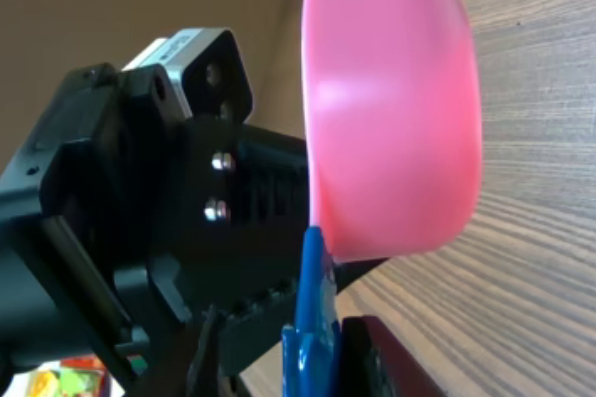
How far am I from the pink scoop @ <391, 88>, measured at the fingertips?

51 millimeters.

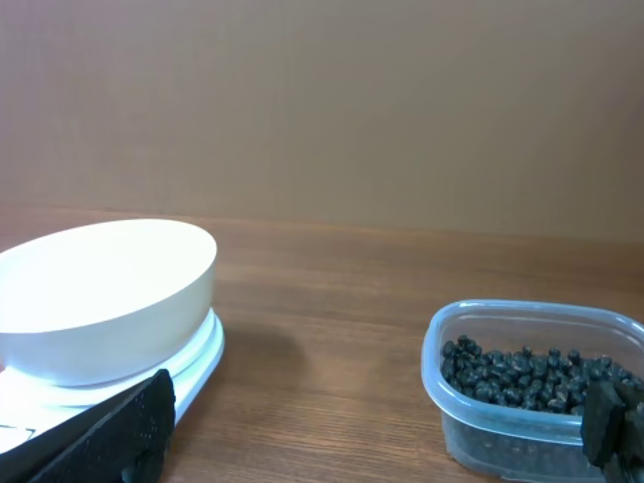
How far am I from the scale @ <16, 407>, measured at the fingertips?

337 millimeters.

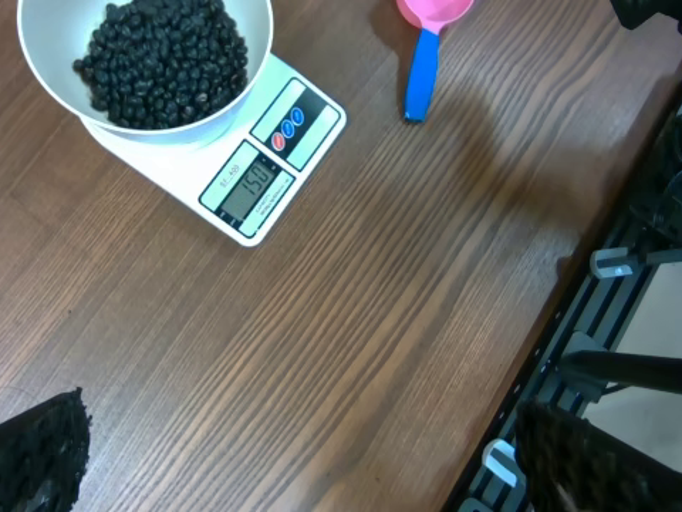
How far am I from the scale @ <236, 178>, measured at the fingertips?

314 millimeters.

